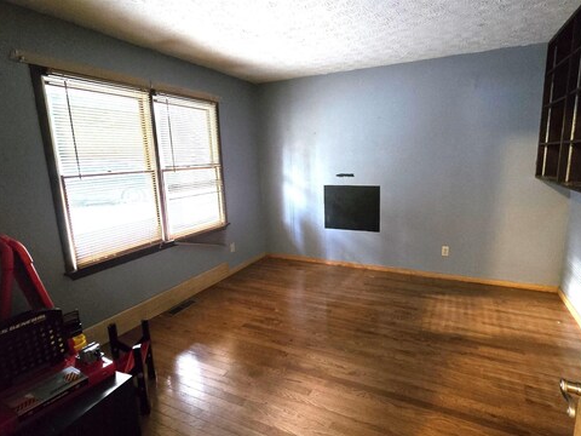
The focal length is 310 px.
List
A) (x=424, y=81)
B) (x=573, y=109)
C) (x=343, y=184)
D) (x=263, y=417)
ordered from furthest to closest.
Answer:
(x=343, y=184), (x=424, y=81), (x=573, y=109), (x=263, y=417)

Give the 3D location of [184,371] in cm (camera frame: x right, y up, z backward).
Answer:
(-75, -109, -229)

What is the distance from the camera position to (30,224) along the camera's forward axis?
2240mm

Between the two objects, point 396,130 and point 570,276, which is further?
point 396,130

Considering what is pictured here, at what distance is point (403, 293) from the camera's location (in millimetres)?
3311

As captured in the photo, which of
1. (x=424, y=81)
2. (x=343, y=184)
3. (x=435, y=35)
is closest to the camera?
(x=435, y=35)

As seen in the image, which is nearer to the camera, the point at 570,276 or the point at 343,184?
the point at 570,276

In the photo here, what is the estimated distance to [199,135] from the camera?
3542 millimetres

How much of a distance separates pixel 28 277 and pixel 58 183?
31.8 inches

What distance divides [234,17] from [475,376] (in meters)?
3.02

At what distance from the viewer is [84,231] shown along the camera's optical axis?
2.52m

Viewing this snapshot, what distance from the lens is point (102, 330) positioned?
2.65m

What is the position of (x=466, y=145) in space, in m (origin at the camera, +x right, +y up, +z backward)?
(1.92, 0.78, -3.31)

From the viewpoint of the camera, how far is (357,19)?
7.76 ft

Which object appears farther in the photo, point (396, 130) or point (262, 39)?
point (396, 130)

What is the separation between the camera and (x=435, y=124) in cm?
343

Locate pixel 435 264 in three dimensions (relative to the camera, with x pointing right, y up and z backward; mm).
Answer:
(1747, -559, -3684)

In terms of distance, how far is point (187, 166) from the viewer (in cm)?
339

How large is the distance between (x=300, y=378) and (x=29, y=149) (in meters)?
2.39

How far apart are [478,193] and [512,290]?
1105 millimetres

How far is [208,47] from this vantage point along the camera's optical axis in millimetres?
2922

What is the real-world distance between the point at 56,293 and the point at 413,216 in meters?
3.50

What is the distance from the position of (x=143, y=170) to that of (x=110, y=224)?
0.57 meters
